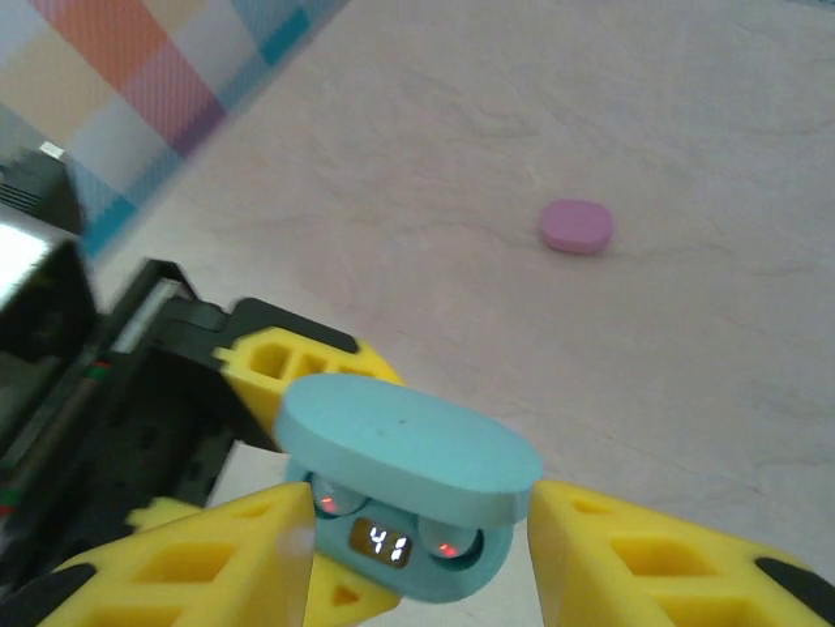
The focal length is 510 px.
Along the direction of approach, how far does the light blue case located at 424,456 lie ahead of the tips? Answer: Around 7 mm forward.
